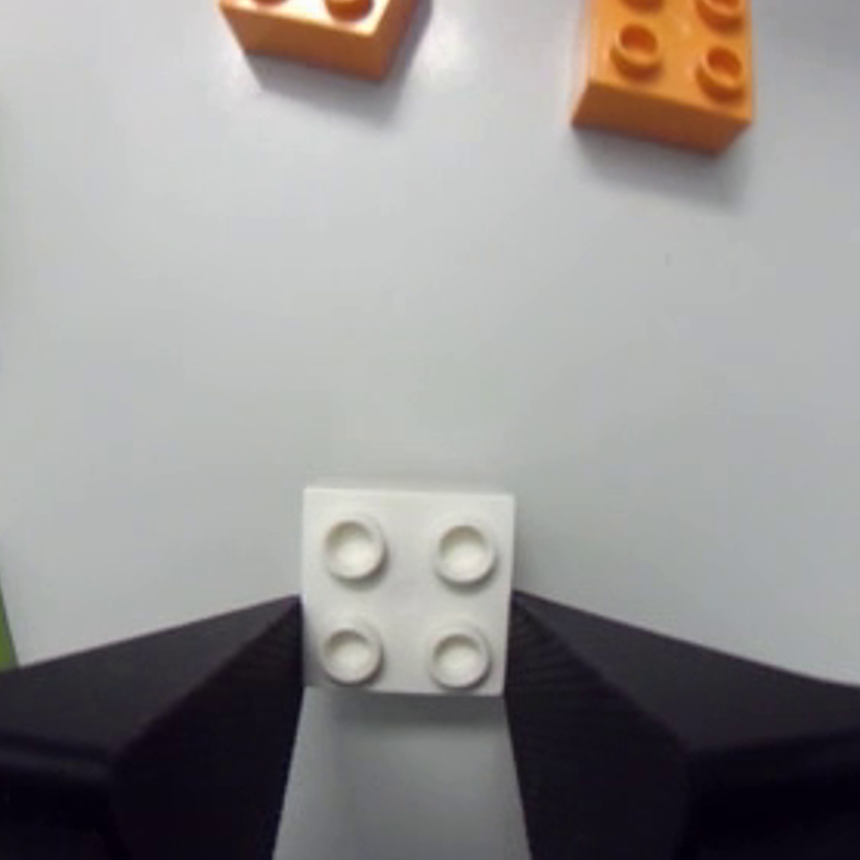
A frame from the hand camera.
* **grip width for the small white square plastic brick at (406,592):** 3 centimeters
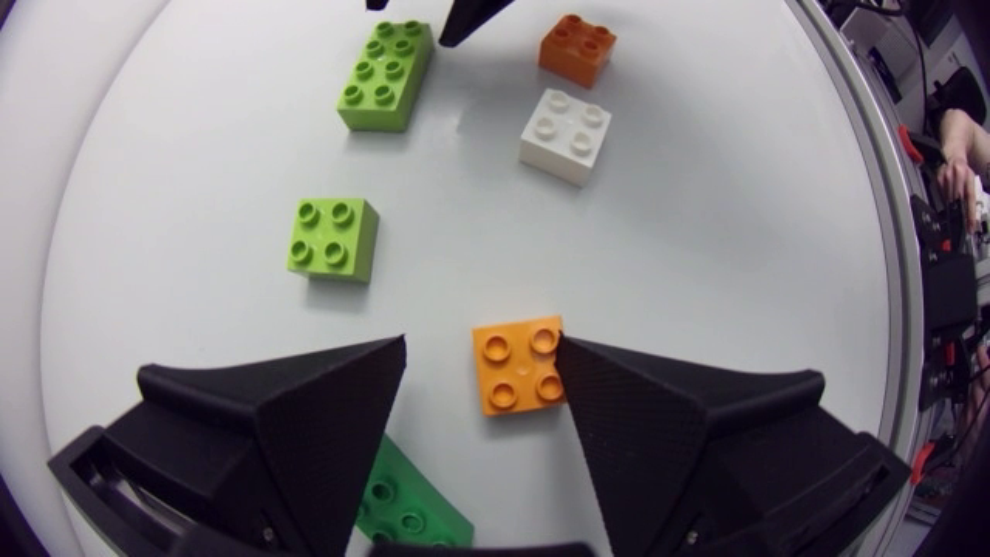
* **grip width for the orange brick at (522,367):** 3 centimeters
